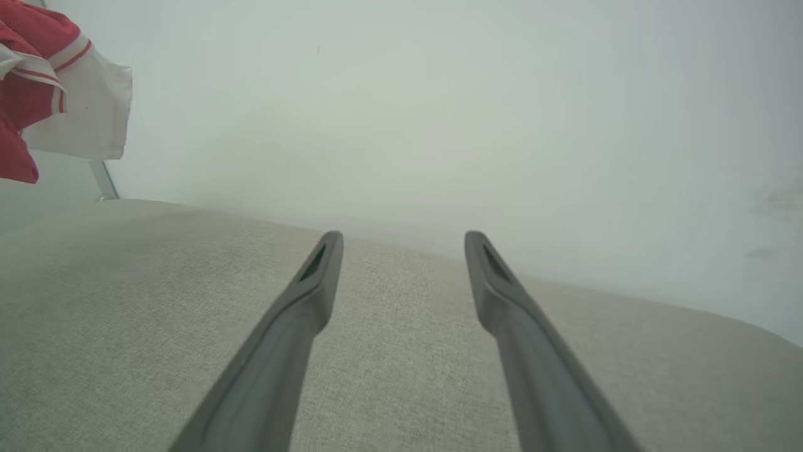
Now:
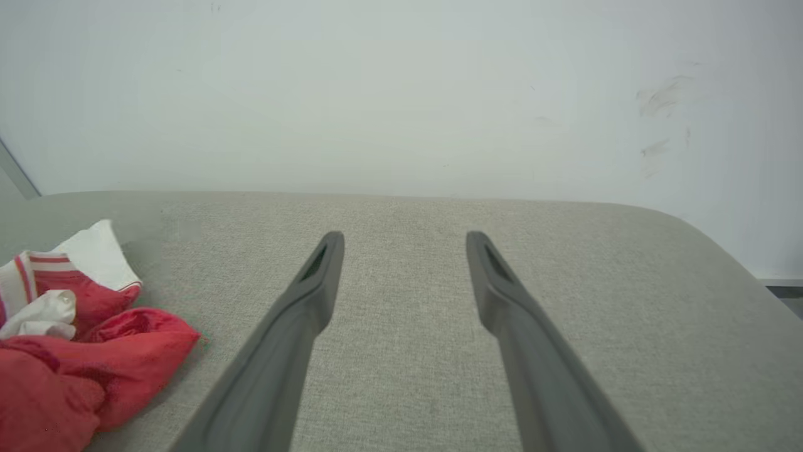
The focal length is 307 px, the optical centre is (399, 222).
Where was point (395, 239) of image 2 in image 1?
[473, 327]
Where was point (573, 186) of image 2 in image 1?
[661, 279]
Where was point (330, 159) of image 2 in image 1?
[397, 207]
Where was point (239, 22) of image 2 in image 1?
[337, 66]
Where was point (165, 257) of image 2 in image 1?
[228, 300]
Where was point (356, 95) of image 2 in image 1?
[437, 150]
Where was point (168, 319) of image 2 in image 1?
hidden
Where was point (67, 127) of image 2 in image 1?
[156, 136]
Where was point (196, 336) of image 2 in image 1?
hidden
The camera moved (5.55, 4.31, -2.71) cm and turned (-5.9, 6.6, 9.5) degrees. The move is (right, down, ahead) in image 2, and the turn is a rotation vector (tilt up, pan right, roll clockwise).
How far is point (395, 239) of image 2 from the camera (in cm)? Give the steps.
In image 1: (473, 327)
Lens distortion: small
Corrected for the turn = (473, 327) rotated by (5.9, -6.6, -9.5) degrees = (448, 281)
Disparity in x = 448 − 395 = 53 px
Pixels from centre = 448 − 399 = 49 px
Depth = (focal length × move right − pixels from centre × move ahead) ÷ disparity = (307 × 5.55 − 49 × (-2.71)) ÷ 53 = (1703.85 − (-132.79)) ÷ 53 = 1836.64 ÷ 53 = 34.7 cm
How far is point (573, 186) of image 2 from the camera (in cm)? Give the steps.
In image 1: (661, 279)
Lens distortion: too large to triangulate
Depth by eye ≈ 59.2 cm
